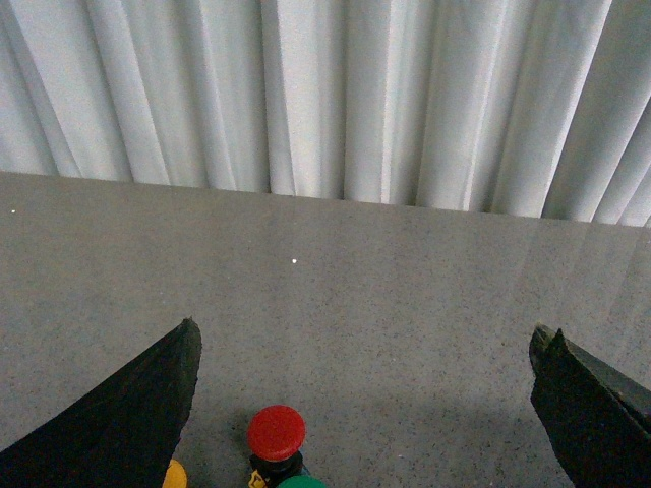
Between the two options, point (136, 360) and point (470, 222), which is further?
point (470, 222)

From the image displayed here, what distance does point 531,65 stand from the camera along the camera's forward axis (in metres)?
0.573

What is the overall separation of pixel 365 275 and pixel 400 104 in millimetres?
293

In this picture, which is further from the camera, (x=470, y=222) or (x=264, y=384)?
(x=470, y=222)

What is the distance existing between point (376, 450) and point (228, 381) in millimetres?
152

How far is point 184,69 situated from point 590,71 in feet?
1.997

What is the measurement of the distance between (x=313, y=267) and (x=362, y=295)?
0.283 ft

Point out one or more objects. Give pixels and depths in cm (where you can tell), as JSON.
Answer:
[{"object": "green cap", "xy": [300, 482]}, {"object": "yellow button", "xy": [175, 474]}, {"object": "red button", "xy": [276, 432], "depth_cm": 26.0}, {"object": "white pleated curtain", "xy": [336, 92], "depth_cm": 64.3}]

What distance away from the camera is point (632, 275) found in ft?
1.787

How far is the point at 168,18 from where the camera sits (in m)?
0.611

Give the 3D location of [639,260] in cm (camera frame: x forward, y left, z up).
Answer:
(57.4, -44.9, -1.5)

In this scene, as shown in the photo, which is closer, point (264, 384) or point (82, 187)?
point (264, 384)

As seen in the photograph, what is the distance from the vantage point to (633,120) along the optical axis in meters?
0.565

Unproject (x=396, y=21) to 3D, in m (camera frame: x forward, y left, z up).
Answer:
(0.558, -0.098, 0.316)

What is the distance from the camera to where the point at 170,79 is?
26.25 inches

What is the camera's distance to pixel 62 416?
0.218ft

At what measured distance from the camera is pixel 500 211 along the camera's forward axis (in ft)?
2.313

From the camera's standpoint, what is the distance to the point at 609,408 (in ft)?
0.243
